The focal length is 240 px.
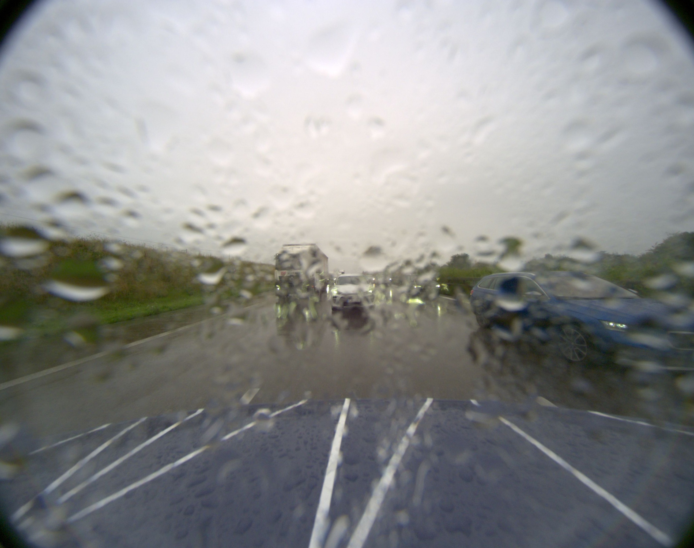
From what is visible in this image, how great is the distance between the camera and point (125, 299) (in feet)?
44.3

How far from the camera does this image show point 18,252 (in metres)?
10.8

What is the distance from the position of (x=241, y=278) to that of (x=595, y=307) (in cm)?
3161

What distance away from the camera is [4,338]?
6.57 m

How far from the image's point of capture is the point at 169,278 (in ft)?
60.2

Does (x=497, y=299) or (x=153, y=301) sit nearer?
(x=497, y=299)

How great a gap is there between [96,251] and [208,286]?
7.61 metres

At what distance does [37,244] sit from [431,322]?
63.4ft

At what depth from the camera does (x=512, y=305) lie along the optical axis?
17.1ft

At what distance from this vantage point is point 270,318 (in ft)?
32.1

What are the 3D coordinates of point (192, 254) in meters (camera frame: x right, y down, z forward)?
(-17.11, -2.50, 26.83)

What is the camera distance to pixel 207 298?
19.2 metres

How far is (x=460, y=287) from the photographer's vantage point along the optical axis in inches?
614

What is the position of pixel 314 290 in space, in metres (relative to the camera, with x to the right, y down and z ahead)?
(-2.45, 0.99, 17.47)

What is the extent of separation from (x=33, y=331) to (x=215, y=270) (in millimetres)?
20181

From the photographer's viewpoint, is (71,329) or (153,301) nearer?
(71,329)

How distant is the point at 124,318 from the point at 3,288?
378cm

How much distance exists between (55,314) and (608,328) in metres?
17.1

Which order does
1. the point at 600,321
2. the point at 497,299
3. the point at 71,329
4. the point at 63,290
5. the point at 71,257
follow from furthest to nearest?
the point at 71,257, the point at 63,290, the point at 71,329, the point at 497,299, the point at 600,321

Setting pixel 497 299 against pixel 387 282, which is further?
pixel 387 282

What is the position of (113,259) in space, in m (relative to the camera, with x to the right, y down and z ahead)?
(-14.92, -1.12, 15.49)

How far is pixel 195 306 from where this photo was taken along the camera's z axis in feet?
46.2

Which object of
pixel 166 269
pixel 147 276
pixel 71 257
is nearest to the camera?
pixel 71 257
